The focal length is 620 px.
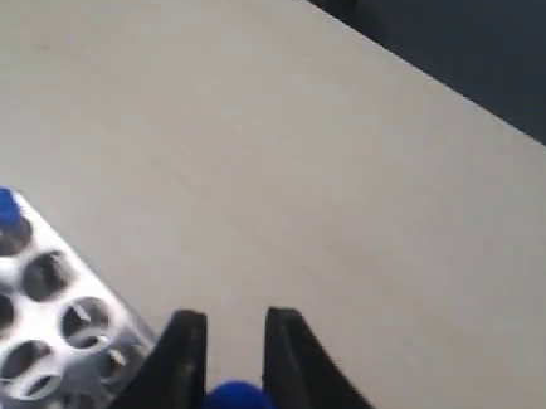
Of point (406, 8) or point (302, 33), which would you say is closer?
point (302, 33)

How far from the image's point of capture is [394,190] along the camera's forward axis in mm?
406

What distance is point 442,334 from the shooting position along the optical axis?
34.7 centimetres

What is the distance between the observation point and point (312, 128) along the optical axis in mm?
435

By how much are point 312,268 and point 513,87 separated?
495 mm

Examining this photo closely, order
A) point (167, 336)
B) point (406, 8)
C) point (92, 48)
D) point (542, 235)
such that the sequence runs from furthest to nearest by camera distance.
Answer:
point (406, 8) → point (92, 48) → point (542, 235) → point (167, 336)

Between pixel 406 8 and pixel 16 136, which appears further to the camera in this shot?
pixel 406 8

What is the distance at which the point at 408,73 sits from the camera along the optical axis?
0.48m

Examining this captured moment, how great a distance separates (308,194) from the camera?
39.9 centimetres

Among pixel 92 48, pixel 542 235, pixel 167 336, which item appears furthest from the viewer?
pixel 92 48

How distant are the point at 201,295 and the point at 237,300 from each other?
2.0cm

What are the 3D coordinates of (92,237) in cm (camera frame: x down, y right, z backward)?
(2.0, -10.8, -36.8)

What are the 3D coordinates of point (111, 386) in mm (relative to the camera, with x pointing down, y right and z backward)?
(68, -60, -232)

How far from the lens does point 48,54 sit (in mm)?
462

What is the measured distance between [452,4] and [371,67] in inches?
13.56

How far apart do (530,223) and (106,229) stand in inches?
10.30

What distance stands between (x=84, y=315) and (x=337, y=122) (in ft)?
0.82

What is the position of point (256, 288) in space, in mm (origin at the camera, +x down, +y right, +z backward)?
(48, -10, -356)

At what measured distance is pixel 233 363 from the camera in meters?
0.33

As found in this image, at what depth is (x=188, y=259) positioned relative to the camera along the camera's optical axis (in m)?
0.36

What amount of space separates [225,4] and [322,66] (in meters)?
0.11

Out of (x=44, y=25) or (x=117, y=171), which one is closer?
(x=117, y=171)

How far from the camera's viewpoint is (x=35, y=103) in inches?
16.94
